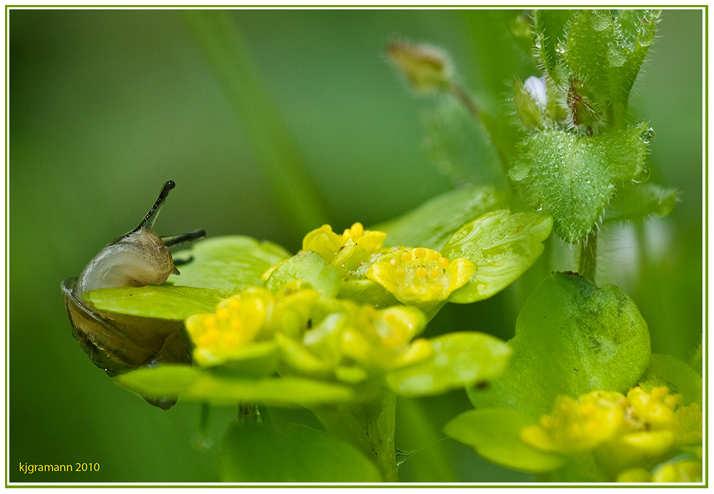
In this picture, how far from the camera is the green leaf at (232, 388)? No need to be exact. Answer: 5 centimetres
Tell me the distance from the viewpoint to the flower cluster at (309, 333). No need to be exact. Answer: 5 centimetres
